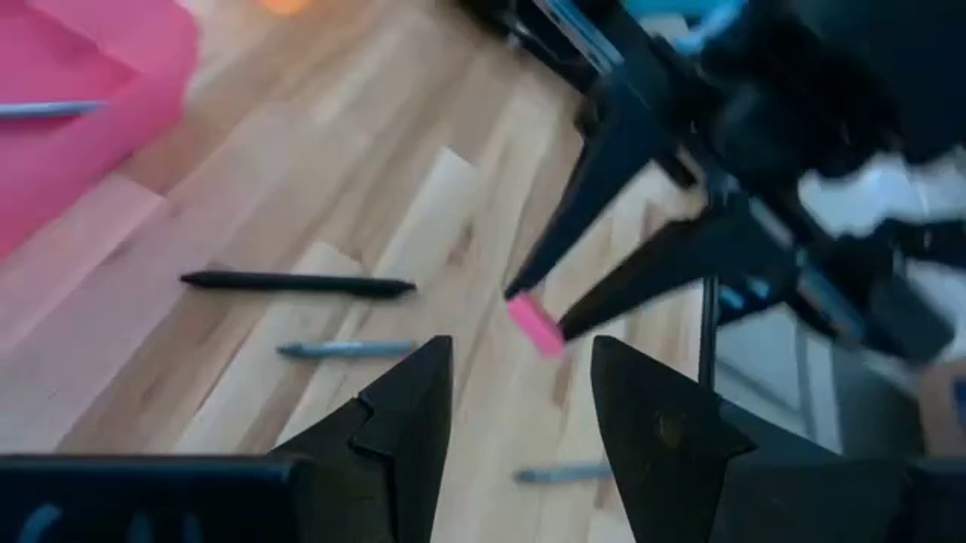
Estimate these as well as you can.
What would it take, sideways and vertically, for the arm to point at the pink bin @ x=88, y=50? Roughly is fine. Spell it out. -> left: twenty-seven centimetres / up: nine centimetres
Report the distance the pink bin @ x=88, y=50 lies ahead of the fingertips along the gripper's heading. Roughly is fine. Spell it out. -> twenty-five centimetres
